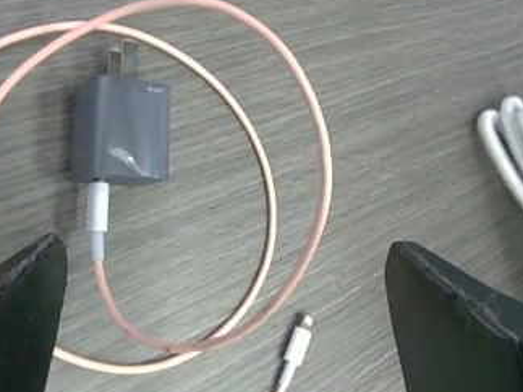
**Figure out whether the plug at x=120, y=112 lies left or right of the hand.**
left

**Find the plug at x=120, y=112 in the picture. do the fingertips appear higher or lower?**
lower

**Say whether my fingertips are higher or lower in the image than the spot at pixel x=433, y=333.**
higher

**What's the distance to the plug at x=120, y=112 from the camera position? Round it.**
roughly 21 centimetres

